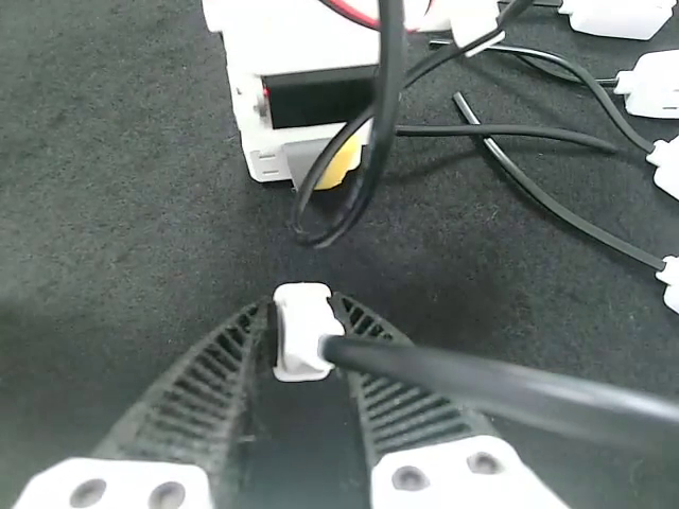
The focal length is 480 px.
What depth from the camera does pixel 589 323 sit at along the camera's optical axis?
0.207 metres

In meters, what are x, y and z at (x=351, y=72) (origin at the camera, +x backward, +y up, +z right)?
(-0.129, 0.047, 0.005)

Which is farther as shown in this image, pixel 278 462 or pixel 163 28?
pixel 163 28

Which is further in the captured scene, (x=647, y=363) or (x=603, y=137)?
(x=603, y=137)

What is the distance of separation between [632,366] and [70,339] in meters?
0.226

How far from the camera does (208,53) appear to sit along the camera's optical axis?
0.777 feet

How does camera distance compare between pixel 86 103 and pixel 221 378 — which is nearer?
pixel 221 378

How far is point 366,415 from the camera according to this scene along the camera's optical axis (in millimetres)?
90

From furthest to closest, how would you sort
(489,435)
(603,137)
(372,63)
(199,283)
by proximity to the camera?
(603,137) > (199,283) > (372,63) > (489,435)

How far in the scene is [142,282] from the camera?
0.193 meters

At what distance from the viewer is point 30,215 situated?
199 mm

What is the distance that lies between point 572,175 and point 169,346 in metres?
0.198

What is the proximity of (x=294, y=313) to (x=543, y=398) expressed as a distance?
74 mm

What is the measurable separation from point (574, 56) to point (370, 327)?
0.222 meters

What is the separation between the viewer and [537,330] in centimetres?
20.3

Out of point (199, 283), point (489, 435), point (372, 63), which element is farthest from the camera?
point (199, 283)

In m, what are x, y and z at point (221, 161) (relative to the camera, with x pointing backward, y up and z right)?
(-0.216, 0.039, -0.050)

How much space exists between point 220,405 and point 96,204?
5.69 inches

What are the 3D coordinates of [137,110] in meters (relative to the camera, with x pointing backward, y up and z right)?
(-0.221, 0.063, -0.090)

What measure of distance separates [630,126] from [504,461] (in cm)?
22.2

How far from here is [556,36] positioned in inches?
10.39

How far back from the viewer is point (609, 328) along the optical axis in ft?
0.678

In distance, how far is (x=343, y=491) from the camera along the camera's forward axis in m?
0.173
